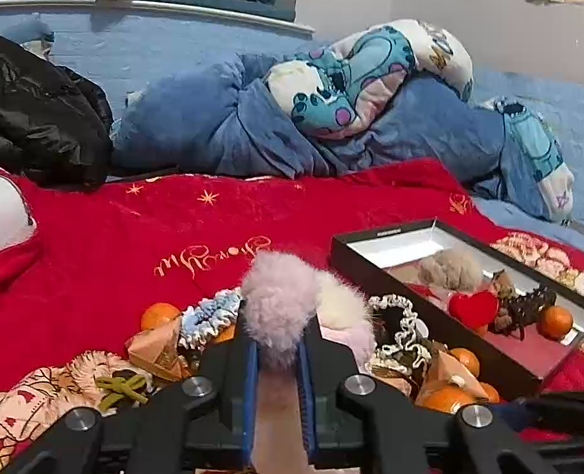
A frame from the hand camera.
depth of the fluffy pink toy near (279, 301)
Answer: About 106 mm
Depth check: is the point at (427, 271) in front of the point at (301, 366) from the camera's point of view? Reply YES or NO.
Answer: NO
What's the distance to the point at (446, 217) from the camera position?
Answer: About 681 mm
